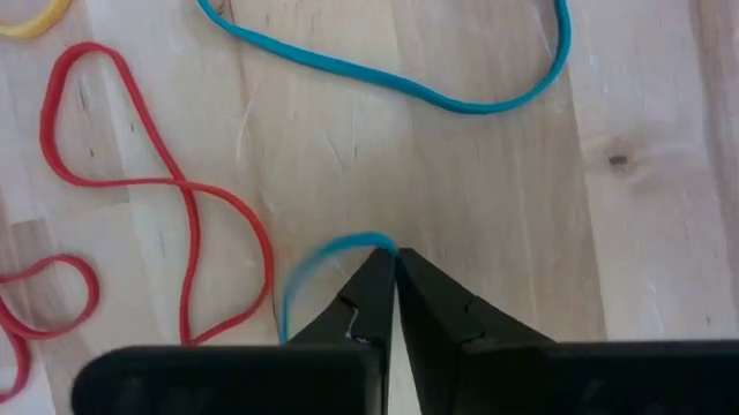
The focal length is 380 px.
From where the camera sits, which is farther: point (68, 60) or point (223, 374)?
point (68, 60)

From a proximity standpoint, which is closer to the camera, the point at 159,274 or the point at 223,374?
the point at 223,374

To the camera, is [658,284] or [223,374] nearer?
[223,374]

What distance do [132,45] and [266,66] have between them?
34 mm

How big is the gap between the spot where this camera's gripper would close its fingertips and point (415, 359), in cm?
2.7

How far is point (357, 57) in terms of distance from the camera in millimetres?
88

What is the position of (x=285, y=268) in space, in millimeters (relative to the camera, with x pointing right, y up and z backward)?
(-21, -16, -97)

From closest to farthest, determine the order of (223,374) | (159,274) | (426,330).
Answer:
(223,374) → (426,330) → (159,274)

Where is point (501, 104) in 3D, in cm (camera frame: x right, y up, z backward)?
(3.0, 2.3, -8.5)

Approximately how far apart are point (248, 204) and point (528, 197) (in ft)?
0.225

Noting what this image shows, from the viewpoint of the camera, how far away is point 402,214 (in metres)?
0.093

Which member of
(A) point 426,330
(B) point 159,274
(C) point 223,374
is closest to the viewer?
(C) point 223,374

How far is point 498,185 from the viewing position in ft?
0.294

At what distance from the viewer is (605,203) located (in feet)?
0.286

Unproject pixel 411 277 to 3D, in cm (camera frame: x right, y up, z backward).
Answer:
(1.0, -1.7, -8.8)

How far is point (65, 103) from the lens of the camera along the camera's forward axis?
9.6cm

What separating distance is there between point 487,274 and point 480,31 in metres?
0.057

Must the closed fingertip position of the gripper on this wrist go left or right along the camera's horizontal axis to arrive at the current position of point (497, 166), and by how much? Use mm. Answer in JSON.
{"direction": "right", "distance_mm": 20}

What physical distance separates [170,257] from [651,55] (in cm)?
12.6

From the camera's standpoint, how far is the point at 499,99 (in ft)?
0.280

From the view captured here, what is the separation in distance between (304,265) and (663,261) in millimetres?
86

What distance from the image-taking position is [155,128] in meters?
0.095

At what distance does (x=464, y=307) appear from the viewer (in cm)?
7.2

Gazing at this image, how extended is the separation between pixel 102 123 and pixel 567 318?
0.417 feet

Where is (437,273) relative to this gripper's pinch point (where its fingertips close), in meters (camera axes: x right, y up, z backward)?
(0.006, 0.002, 0.021)

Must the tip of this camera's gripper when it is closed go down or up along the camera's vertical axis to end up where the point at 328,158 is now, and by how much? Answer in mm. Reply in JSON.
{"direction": "up", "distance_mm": 30}

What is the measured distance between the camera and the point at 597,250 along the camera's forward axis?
0.089m
